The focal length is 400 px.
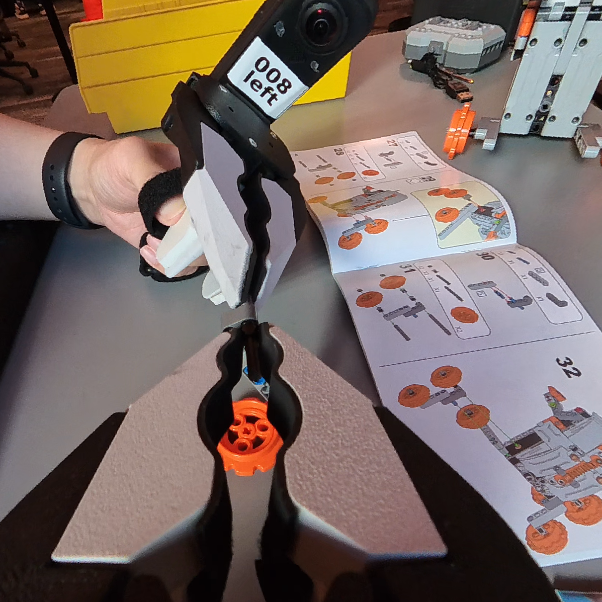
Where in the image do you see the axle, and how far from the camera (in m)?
[250, 348], 0.137 m

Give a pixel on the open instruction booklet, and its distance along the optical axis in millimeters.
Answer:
(474, 353), 225 millimeters

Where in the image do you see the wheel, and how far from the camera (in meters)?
(247, 444), 0.177 meters

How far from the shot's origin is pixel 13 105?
9.072 ft

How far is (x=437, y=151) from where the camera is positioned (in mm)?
399

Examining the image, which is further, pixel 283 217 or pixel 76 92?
pixel 76 92

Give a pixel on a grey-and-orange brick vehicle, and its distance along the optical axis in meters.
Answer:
[572, 43], 0.356 meters

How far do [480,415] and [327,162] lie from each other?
0.895ft

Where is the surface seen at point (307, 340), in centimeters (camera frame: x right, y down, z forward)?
(0.3, 2.5, 23.8)

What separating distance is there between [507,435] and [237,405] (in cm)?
12.7

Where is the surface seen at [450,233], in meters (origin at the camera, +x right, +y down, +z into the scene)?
(0.097, -0.041, 0.291)

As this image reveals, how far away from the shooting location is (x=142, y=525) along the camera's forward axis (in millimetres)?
61

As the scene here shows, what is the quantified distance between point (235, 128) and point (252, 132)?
0.017 m

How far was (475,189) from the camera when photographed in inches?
12.47

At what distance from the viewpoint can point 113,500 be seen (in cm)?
6.5

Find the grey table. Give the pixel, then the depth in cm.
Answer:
(87, 353), 23.3 cm

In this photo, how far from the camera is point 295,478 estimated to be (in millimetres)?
73

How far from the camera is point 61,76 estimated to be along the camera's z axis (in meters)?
3.156

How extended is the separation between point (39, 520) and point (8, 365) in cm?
21.7

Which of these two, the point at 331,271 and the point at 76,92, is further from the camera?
the point at 76,92

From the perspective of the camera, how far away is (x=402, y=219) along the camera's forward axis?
0.295 m

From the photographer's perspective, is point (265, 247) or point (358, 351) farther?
point (358, 351)
